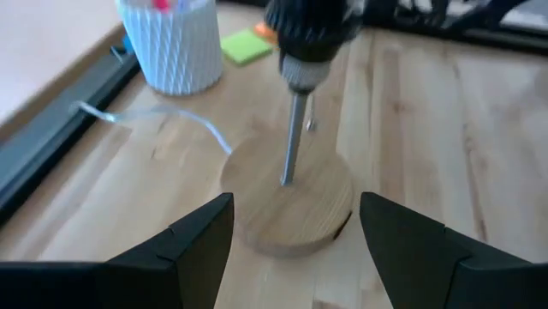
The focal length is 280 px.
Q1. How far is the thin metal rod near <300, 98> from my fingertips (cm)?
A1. approximately 9.7 centimeters

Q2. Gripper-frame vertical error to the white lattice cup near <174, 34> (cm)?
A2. up 8.0 centimeters

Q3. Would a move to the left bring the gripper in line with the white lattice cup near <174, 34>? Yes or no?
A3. yes

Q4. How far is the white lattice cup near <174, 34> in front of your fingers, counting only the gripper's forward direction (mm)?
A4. approximately 260 millimeters

